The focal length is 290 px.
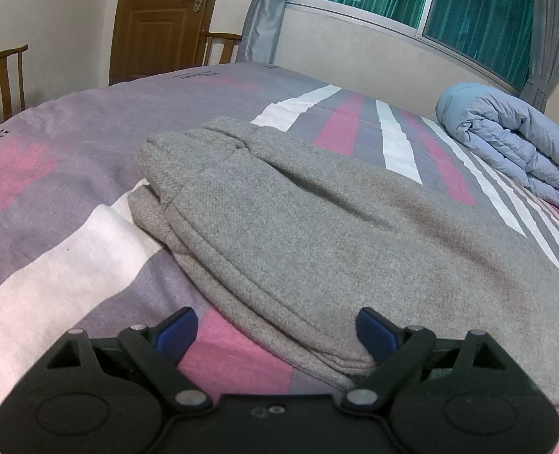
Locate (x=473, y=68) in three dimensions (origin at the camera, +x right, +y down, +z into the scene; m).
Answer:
(1.152, -0.967, 1.243)

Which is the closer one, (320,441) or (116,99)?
(320,441)

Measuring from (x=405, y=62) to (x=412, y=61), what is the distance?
46 millimetres

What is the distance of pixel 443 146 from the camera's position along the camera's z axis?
61.2 cm

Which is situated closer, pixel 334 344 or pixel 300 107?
pixel 334 344

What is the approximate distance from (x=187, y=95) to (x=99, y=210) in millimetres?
344

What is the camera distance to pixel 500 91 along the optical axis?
64.4cm

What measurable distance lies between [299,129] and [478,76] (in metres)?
1.641

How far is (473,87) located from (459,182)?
0.638m

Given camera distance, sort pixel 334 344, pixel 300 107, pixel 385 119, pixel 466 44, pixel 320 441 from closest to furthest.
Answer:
pixel 320 441, pixel 334 344, pixel 300 107, pixel 385 119, pixel 466 44

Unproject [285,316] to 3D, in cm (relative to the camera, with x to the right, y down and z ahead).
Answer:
(0.3, 3.9, 12.3)

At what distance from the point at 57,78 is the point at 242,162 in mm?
2133

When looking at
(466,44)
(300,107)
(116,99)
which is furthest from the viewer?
(466,44)

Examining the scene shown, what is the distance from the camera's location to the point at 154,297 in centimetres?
12.9

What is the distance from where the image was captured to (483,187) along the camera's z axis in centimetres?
42.6

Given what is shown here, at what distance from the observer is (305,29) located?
138.5 cm

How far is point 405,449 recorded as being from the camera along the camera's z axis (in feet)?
0.127

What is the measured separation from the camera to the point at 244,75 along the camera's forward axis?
2.387 feet

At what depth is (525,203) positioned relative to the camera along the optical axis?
0.463 meters

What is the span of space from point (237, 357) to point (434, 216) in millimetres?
177

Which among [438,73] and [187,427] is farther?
[438,73]

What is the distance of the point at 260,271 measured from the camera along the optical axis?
0.135 m

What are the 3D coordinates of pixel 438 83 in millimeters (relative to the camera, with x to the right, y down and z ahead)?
(919, -847, 1352)
